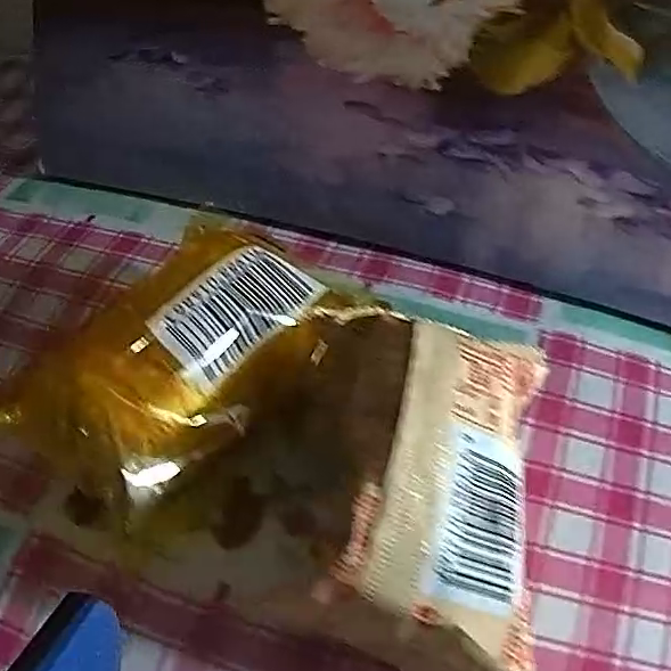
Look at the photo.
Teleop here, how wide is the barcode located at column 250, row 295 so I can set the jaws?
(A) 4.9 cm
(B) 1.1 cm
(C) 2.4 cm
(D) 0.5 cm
(C)
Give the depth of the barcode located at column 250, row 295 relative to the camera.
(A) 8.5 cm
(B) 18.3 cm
(B)
